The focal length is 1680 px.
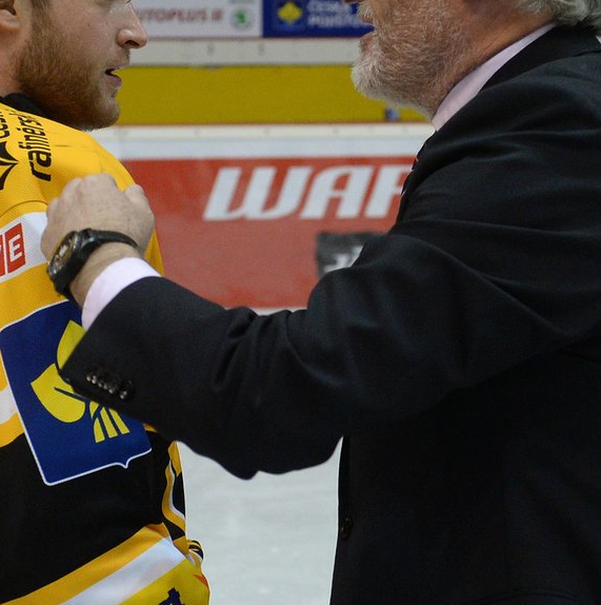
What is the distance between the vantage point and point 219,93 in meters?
9.73

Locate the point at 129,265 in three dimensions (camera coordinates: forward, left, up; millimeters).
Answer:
(1295, 132, 29)

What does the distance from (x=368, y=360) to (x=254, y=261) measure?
17.2 ft

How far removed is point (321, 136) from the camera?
6505 mm

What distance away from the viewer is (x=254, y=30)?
10000 millimetres

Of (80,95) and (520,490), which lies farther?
(80,95)

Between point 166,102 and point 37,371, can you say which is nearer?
point 37,371

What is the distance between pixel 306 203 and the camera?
6481 millimetres

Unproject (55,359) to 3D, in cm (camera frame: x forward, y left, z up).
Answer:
(134, 20, -5)

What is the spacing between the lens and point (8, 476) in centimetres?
131

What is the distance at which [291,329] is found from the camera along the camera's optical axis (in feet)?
4.06

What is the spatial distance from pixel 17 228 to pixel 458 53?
16.3 inches

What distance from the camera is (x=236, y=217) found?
6453mm

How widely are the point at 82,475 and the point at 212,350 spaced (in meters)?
0.17

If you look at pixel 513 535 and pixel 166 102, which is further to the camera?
pixel 166 102

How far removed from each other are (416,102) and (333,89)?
8363 millimetres

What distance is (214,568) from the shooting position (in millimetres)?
4105

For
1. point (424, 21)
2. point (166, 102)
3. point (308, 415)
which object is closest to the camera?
point (308, 415)

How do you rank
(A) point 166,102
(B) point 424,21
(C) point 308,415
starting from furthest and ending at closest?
(A) point 166,102
(B) point 424,21
(C) point 308,415

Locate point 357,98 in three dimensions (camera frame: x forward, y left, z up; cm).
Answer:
(984, -33, 119)

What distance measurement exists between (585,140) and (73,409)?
0.45 metres

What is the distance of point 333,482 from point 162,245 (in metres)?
1.51

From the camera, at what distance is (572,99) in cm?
130
